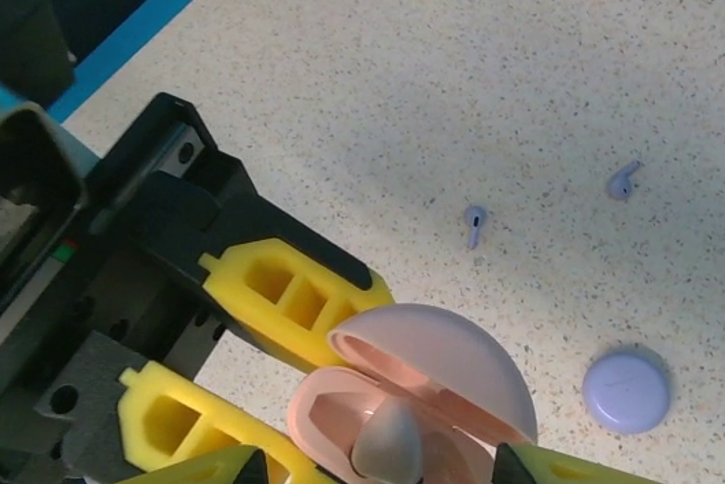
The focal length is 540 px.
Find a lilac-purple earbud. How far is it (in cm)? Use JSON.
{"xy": [618, 184], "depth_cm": 38.0}
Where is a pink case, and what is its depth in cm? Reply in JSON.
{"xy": [420, 354], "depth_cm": 10.2}
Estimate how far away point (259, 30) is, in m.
0.553
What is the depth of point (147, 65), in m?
0.582
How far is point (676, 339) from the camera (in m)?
0.341
